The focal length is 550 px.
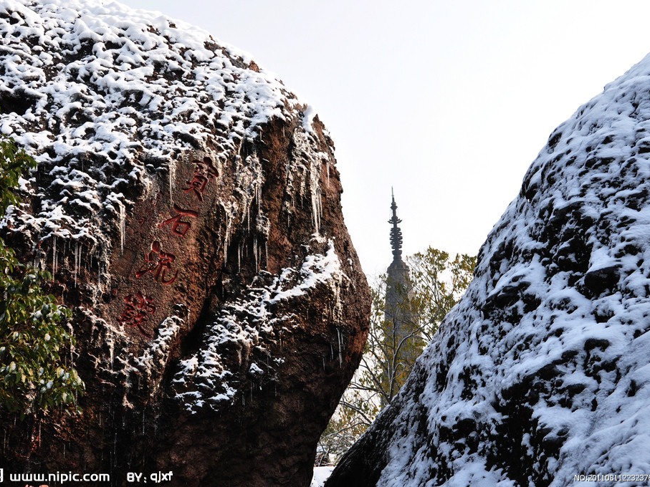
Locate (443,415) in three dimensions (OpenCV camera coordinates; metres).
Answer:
(0.74, 1.07, 3.44)

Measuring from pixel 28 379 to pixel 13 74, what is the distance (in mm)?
3224

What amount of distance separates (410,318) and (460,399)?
10.9 meters

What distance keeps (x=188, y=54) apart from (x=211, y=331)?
316 centimetres

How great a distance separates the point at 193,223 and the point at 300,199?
1289 mm

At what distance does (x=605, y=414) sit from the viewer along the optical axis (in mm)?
2449

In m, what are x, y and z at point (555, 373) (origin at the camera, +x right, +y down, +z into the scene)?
(1.15, 0.65, 2.79)

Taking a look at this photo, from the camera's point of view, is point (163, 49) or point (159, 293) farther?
point (163, 49)

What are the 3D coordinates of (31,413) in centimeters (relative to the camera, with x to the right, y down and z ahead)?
(-243, 141, 452)

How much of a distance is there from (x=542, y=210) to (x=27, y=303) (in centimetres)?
345

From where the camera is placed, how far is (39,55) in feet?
18.6

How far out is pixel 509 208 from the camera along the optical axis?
4362mm

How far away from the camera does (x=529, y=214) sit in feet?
12.4

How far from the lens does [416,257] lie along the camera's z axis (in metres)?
14.4

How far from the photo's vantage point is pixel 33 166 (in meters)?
3.97

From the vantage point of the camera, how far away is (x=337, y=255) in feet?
20.1

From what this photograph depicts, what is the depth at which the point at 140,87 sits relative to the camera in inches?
224

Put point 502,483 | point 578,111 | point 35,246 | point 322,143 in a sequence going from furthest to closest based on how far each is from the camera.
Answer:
point 322,143
point 35,246
point 578,111
point 502,483

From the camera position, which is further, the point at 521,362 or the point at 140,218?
the point at 140,218

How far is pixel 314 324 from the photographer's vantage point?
571cm

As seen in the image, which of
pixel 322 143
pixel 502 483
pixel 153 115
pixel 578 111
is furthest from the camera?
pixel 322 143

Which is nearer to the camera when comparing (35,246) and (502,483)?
(502,483)

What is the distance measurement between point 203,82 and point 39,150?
1.85 m
